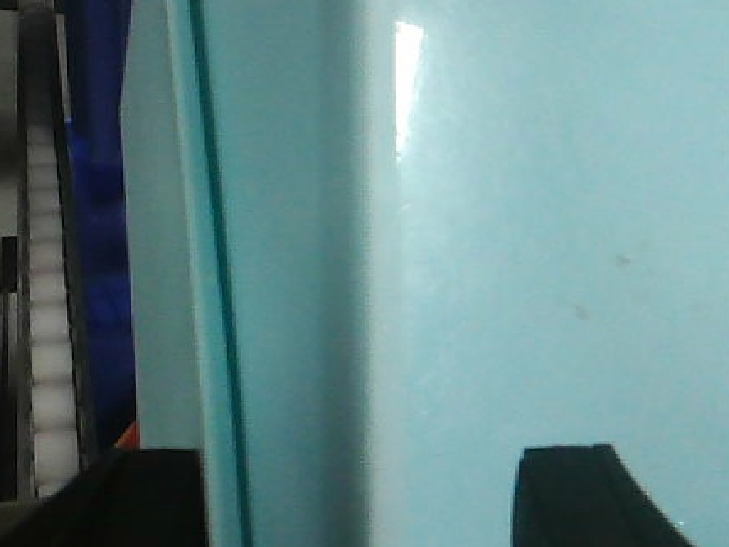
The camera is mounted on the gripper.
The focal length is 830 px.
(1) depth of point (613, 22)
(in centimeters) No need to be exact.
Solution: 22 cm
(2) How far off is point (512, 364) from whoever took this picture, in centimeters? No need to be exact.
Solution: 21 cm
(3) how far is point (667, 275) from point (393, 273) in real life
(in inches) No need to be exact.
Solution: 6 in
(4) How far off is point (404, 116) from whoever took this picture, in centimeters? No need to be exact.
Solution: 19 cm
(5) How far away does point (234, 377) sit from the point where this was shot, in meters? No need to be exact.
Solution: 0.11 m
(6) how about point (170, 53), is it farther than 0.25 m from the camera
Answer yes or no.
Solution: No
